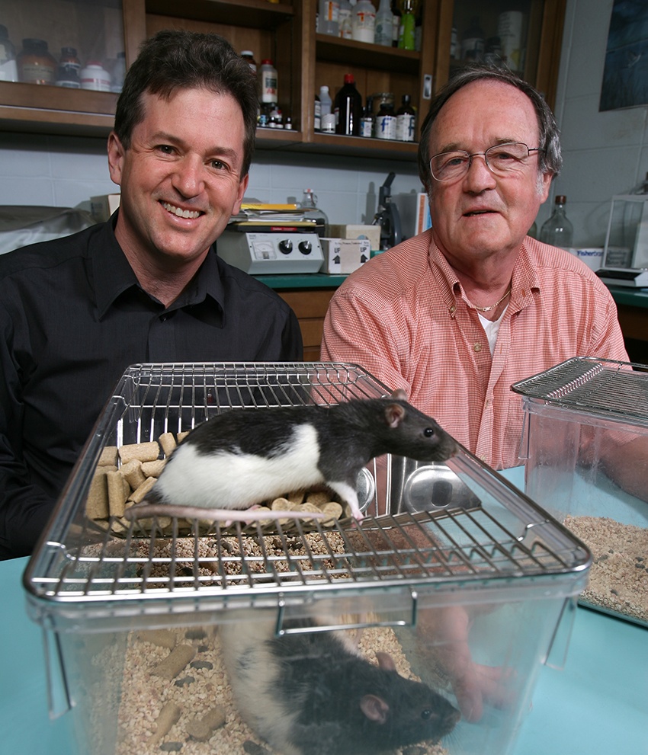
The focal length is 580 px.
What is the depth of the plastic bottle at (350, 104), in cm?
329.5
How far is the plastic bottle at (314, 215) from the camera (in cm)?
333.8
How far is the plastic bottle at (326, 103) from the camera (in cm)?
325.0
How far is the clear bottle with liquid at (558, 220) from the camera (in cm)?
395.5
